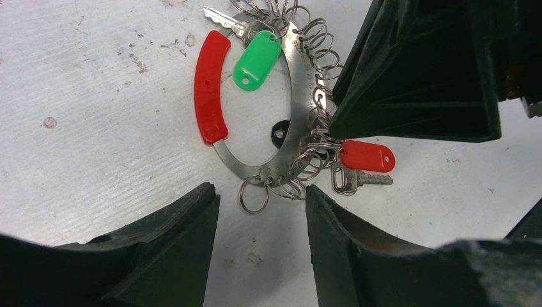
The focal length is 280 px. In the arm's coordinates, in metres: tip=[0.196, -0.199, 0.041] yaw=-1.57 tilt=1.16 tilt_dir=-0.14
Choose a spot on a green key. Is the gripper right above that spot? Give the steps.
Green key: at (254, 64)
Where the gripper would land: (246, 194)
Error right in the picture ≈ 0.001 m
Error up in the picture ≈ 0.091 m
Picture right, in the arm's axes = (cos(yaw), sin(yaw)) = (cos(-1.57), sin(-1.57)) = (0.001, -1.000)
Picture up, in the arm's axes = (-sin(yaw), cos(yaw)) = (1.000, 0.001)
Move = error right × picture right + error up × picture up = 0.001 × (0.001, -1.000) + 0.091 × (1.000, 0.001) = (0.091, -0.001) m
Goal = tip + move = (0.196, -0.199) + (0.091, -0.001) = (0.287, -0.200) m
Length of the move = √(0.091² + (-0.001)²) = 0.091 m
Lined up (within 0.02 m)? 0.091 ≥ 0.02, so no
